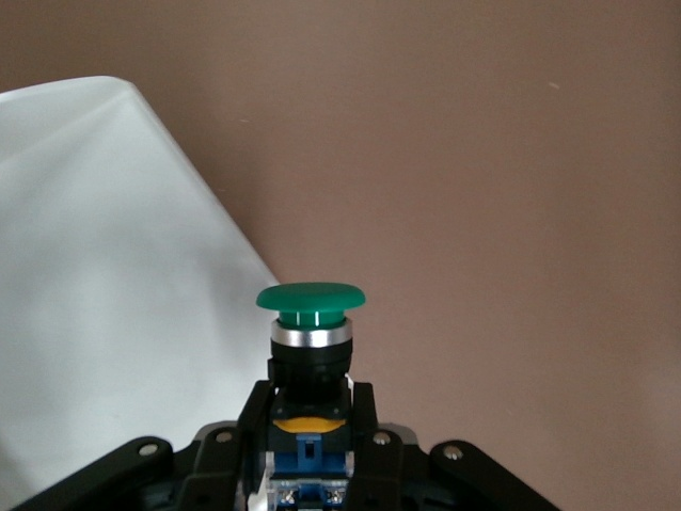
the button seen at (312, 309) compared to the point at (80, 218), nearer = button seen at (312, 309)
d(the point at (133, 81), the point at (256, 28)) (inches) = 4.4
